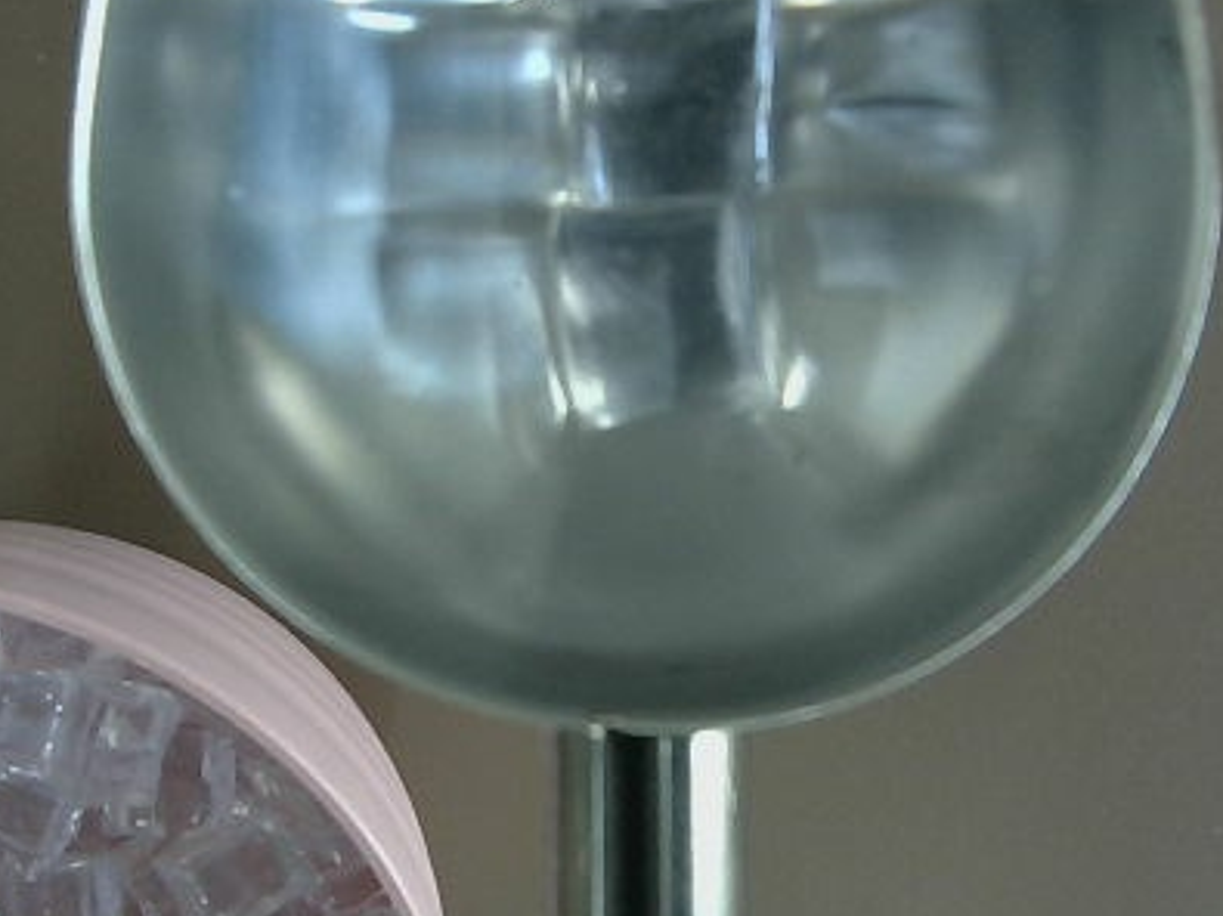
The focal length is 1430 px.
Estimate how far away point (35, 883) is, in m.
0.320
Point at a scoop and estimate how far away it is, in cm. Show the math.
Pixel: (648, 193)
Endpoints: (178, 501), (1119, 501)
Span in the image = 1119 - 178 = 941 px
True span ≈ 8.4 cm
Depth = focal length · true span / span in the image = 1430 · 8.4 / 941 = 12.8 cm
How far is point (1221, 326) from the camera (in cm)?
29.8
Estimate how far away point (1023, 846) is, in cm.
34.6
